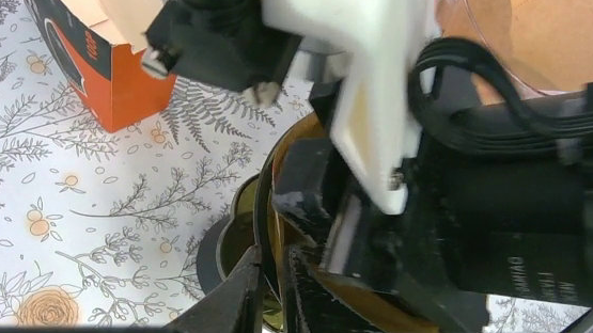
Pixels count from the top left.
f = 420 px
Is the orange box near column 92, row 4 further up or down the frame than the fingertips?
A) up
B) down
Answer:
A
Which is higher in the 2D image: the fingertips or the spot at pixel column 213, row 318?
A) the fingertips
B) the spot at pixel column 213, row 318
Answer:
A
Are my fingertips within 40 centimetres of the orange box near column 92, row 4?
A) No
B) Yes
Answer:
B
